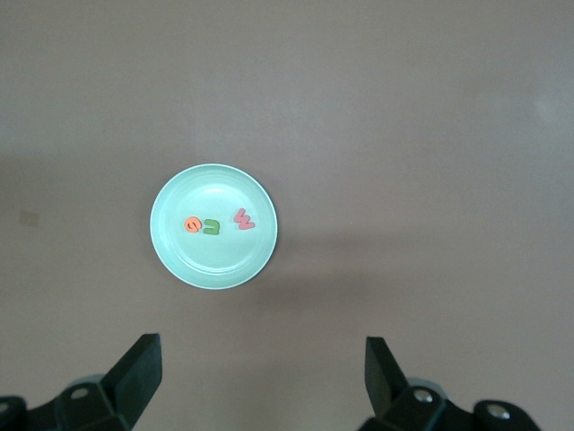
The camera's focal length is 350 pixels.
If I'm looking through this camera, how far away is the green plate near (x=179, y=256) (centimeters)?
It's roughly 55.9 centimeters from the lens.
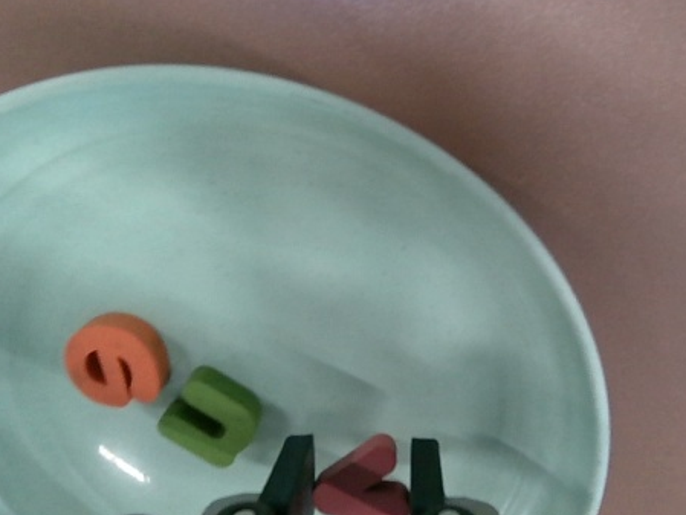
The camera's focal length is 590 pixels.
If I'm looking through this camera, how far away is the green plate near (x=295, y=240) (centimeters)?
It's roughly 15.4 centimeters from the lens.
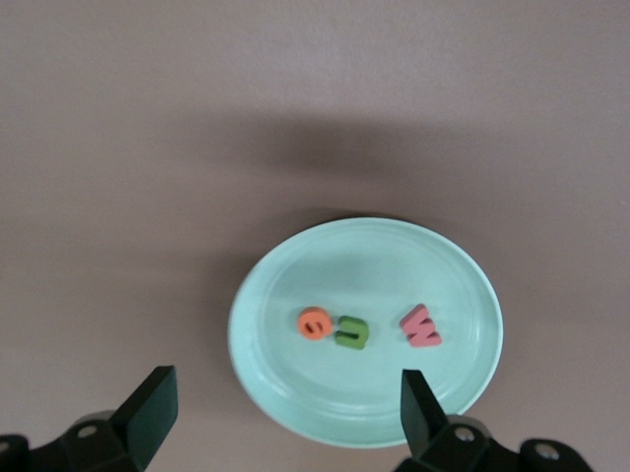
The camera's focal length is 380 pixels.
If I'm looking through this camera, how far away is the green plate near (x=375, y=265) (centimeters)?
It's roughly 27.7 centimeters from the lens.
